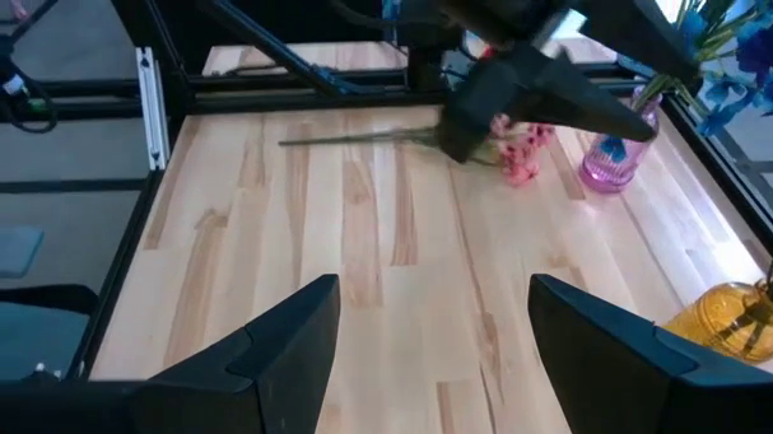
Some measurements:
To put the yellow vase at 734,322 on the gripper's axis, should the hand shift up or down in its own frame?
down

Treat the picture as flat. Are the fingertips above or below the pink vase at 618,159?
below

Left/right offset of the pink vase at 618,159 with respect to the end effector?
right by 0.173 meters

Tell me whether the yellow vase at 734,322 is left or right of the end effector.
right

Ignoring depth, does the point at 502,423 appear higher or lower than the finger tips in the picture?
lower

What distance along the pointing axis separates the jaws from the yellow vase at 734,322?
0.181 meters

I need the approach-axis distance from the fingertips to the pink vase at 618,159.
0.258 meters

